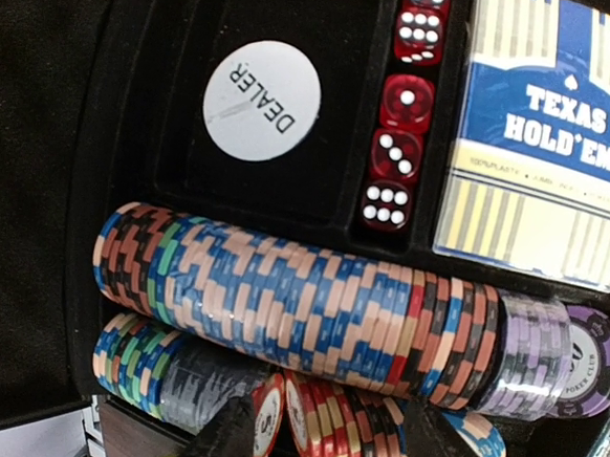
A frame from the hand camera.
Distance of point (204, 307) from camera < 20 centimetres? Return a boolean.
true

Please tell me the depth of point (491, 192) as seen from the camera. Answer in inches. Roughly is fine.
4 inches.

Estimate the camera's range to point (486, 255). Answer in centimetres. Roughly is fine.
Roughly 9 centimetres from the viewpoint.

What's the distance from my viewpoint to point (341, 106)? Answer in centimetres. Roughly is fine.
Estimated at 12 centimetres.

